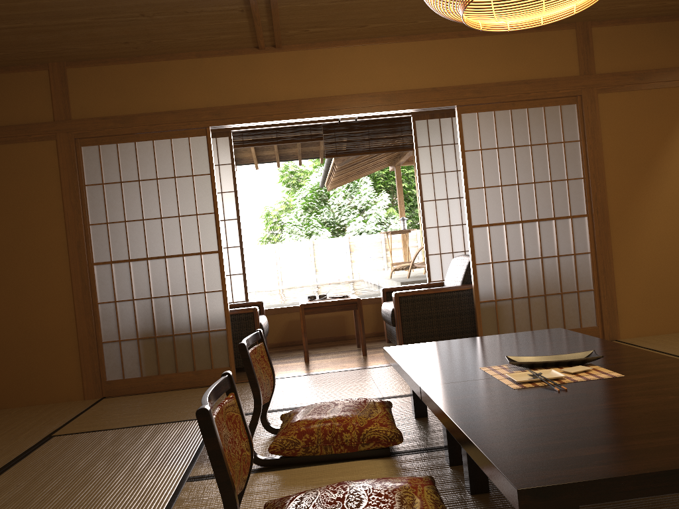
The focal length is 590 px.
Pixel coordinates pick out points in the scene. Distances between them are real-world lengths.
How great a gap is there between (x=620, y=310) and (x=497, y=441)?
3590 mm

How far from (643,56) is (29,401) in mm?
5384

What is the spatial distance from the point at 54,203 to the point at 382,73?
264 centimetres

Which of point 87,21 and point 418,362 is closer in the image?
point 418,362

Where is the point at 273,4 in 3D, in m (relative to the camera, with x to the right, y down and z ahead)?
(-0.41, -1.63, 3.67)

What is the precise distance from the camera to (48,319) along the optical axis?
435cm

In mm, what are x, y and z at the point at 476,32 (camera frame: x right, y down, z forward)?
(1054, -1803, 4525)

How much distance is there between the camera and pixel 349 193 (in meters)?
18.0

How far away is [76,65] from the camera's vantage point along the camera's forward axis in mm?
4333

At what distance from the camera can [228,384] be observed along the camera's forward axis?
1.81 metres

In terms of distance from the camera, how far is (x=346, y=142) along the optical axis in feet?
20.4

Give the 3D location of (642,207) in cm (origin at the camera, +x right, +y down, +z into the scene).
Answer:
(239, -47, 463)

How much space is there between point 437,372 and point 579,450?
1029 mm

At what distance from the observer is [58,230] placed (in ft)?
14.3

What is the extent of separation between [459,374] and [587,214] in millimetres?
2837

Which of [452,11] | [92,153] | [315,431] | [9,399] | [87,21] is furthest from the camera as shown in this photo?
[92,153]

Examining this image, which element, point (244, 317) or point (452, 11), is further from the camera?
point (244, 317)

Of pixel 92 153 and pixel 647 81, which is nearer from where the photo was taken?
pixel 647 81

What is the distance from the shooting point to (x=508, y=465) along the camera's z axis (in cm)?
135

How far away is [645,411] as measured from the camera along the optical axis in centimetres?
164

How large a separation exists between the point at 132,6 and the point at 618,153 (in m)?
3.67

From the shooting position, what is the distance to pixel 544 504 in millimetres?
1221

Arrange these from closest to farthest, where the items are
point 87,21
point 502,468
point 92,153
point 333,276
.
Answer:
point 502,468 → point 87,21 → point 92,153 → point 333,276
